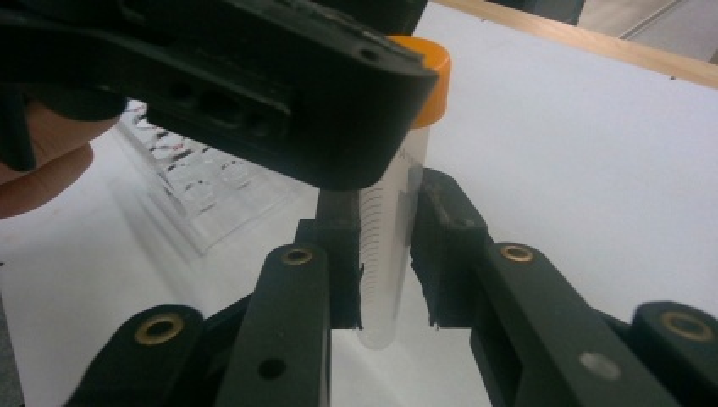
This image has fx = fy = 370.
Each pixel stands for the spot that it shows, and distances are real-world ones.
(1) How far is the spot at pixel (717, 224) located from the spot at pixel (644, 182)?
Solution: 43 millimetres
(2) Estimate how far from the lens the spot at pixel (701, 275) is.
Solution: 194 millimetres
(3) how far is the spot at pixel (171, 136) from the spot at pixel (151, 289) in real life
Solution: 86 millimetres
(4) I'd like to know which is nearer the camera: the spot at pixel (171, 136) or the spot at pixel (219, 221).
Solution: the spot at pixel (171, 136)
